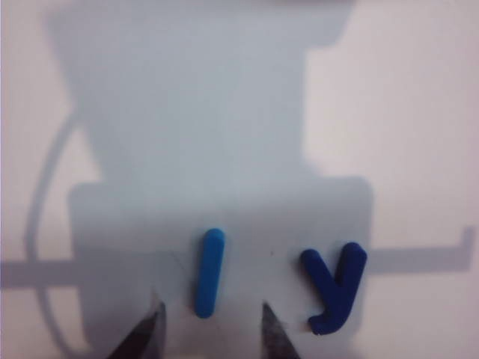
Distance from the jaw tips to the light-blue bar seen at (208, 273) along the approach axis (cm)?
2.3

